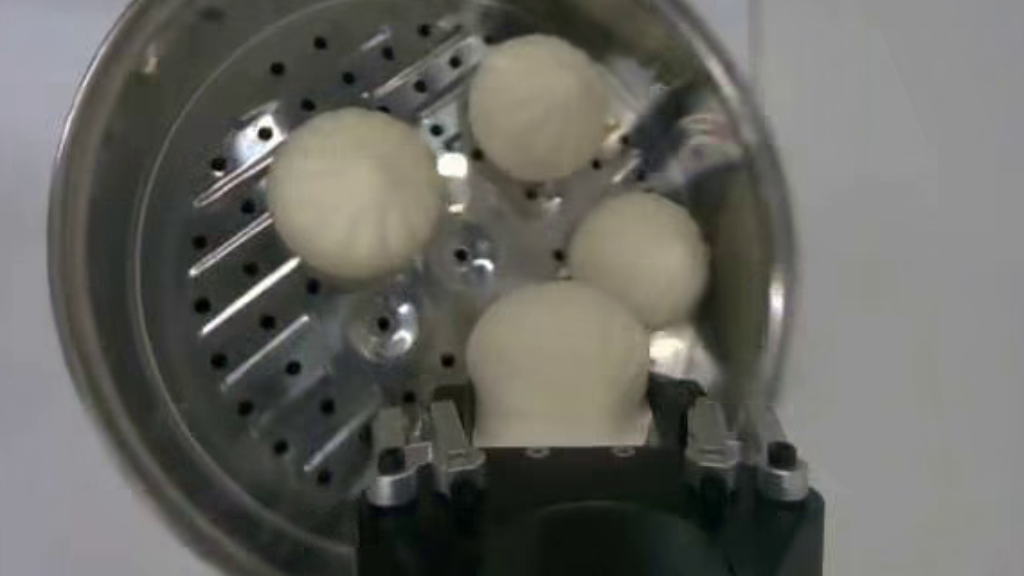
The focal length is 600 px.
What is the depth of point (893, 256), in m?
0.433
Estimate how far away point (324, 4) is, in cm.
29.4
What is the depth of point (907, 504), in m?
0.395
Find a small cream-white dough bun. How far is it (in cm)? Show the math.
Pixel: (351, 180)
Edges: (328, 112), (382, 274)
Span in pixels = √((382 - 328)² + (274 - 112)²) = 171 px
True span ≈ 7.2 cm
Depth = focal length · true span / span in pixels = 600 · 7.2 / 171 = 25.3 cm
